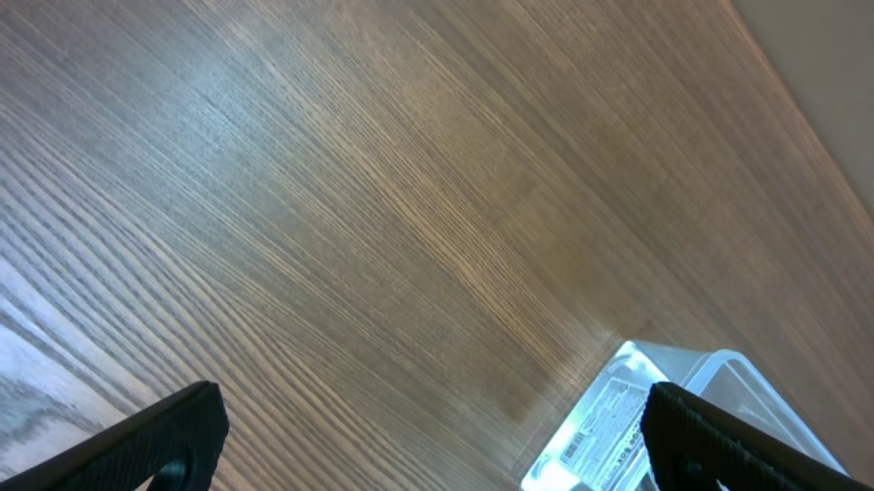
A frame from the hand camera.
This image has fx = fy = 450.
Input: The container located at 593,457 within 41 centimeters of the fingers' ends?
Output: Yes
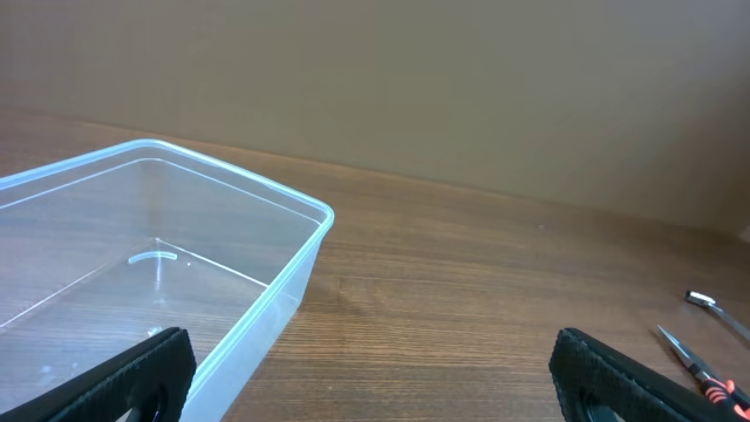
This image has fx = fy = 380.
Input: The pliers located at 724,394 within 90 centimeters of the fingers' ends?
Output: Yes
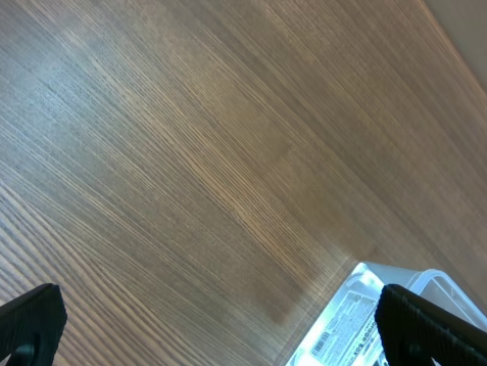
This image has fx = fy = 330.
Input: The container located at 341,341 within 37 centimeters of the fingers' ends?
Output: Yes
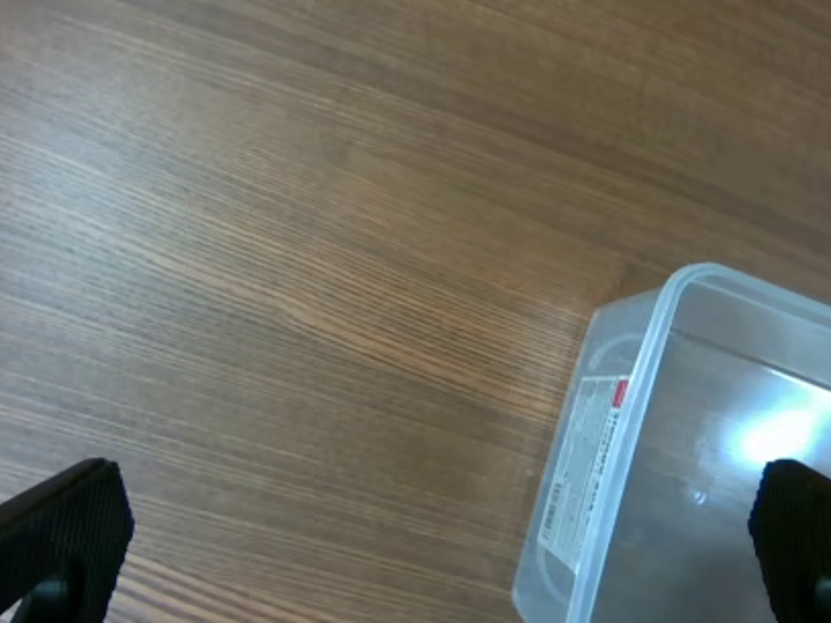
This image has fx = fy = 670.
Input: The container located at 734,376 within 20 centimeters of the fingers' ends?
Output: No
